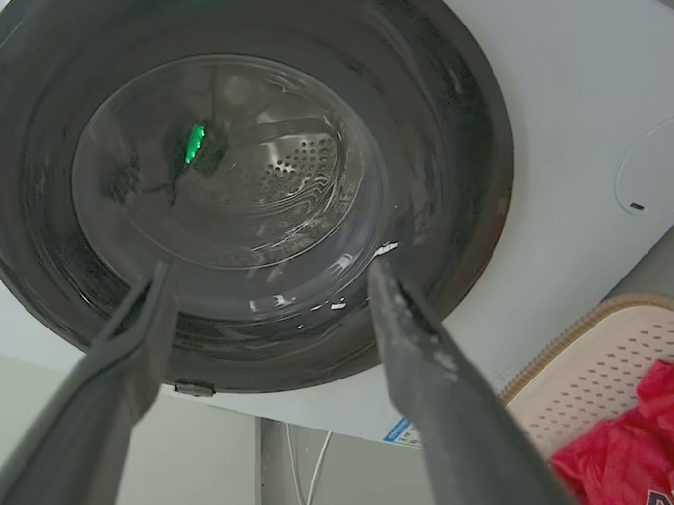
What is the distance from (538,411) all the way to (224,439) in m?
1.118

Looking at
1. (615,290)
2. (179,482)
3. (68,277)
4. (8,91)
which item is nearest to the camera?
(8,91)

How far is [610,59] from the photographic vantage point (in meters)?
0.454

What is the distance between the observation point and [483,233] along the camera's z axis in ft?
1.556

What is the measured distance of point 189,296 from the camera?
534 millimetres

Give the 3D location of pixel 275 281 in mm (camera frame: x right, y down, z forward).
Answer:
(-73, 34, 559)

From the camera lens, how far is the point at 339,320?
551 mm

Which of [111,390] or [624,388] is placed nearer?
[111,390]

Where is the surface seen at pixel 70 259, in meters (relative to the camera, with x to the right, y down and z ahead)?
(-0.272, 0.007, 0.458)

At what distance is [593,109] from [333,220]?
10.35 inches

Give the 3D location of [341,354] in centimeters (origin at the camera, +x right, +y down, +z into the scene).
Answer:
(0.4, 11.8, 56.8)

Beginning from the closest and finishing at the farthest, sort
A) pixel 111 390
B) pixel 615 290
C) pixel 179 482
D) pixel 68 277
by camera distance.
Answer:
pixel 111 390, pixel 68 277, pixel 615 290, pixel 179 482

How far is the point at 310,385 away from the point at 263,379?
0.057 metres

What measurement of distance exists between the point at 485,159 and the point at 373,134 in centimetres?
9.6

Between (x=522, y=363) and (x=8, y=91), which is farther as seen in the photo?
(x=522, y=363)

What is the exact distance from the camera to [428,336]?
3.49 inches

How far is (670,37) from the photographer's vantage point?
45.3 centimetres

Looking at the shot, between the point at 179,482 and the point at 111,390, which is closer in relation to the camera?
the point at 111,390

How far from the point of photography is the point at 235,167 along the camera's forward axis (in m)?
0.476

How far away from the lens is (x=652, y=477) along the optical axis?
477 millimetres

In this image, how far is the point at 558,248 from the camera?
0.572 m

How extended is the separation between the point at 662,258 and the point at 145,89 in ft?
1.970

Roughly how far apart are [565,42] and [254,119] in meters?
0.276
